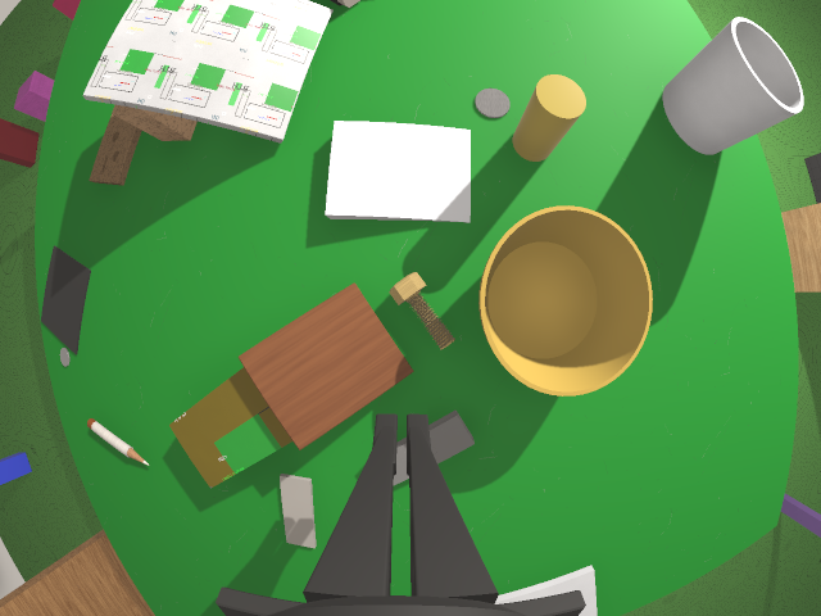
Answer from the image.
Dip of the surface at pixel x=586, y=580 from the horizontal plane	2°
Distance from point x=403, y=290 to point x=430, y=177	3.1 inches
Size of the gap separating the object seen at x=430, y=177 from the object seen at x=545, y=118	1.2 inches
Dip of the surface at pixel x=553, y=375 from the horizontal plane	79°
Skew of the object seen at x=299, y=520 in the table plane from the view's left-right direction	87°
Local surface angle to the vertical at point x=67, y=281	90°
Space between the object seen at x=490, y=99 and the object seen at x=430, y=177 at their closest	0.6 inches
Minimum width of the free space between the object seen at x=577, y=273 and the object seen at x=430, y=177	1.2 inches
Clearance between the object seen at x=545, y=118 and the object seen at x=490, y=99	0.5 inches
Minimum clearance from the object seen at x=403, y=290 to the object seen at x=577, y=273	0.8 inches
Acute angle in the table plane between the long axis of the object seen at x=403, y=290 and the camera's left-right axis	54°
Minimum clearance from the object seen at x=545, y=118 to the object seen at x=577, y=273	1.8 inches
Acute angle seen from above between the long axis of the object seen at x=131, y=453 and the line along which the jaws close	16°
